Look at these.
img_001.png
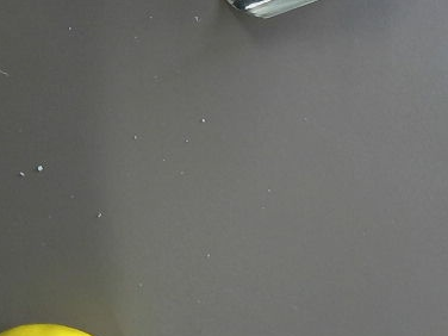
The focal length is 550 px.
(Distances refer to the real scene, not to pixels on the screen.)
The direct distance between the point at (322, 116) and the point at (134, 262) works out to 15.2 cm.
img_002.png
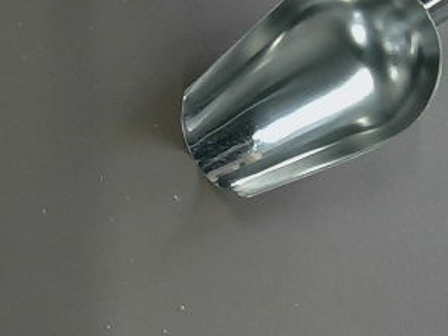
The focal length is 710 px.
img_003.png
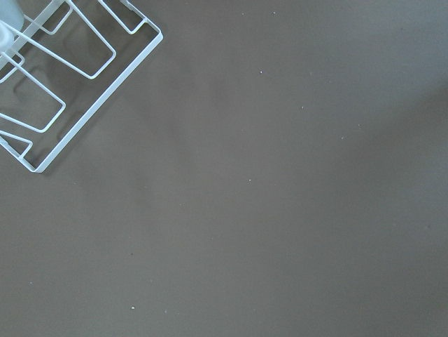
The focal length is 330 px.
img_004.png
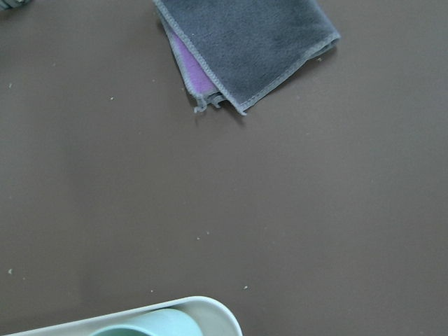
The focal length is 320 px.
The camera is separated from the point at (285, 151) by 26.7 cm.
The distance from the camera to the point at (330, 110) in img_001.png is 34.9 cm.
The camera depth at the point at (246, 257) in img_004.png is 25.8 cm.
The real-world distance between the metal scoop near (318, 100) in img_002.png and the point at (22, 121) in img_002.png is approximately 17.0 cm.
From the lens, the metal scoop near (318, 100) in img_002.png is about 39.2 cm away.
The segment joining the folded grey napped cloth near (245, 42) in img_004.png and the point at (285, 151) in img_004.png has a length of 10.1 cm.
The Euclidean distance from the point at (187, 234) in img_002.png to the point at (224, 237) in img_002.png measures 2.1 cm.
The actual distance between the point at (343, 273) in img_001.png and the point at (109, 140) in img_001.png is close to 17.5 cm.
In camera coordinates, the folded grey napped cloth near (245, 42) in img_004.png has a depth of 27.8 cm.
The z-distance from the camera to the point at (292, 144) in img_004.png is 26.7 cm.
